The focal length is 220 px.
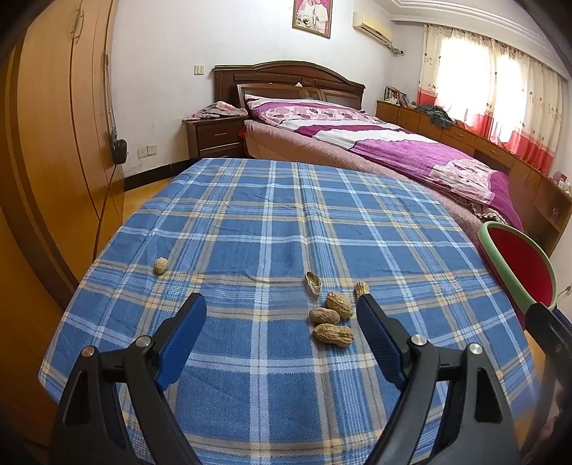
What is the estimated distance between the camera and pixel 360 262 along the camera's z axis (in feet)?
0.79

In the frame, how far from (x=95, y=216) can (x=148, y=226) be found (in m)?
0.57

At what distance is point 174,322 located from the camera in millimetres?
82

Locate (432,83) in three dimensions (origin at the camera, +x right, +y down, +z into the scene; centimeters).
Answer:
(224.9, -231.8, 213.1)

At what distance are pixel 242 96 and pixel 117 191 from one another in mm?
1307

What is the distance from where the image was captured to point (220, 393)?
0.404ft

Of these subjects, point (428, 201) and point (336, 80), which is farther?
point (336, 80)

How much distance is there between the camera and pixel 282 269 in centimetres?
22.8

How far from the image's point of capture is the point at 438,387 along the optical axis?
0.12 metres

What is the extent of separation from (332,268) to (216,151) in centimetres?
164.9

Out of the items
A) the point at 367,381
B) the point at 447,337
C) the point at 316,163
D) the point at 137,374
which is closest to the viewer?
the point at 137,374

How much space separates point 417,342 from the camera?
6.7 cm

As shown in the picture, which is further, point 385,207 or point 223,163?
point 223,163

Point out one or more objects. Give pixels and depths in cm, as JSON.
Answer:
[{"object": "half shell", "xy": [313, 283], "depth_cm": 20.8}, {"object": "blue checked tablecloth", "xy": [272, 222], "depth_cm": 29.6}]

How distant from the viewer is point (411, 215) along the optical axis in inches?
13.57

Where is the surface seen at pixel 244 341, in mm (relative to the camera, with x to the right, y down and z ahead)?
(-32, 84, 161)

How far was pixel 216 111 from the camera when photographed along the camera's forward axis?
1502 mm

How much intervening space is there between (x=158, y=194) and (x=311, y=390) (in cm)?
36.7
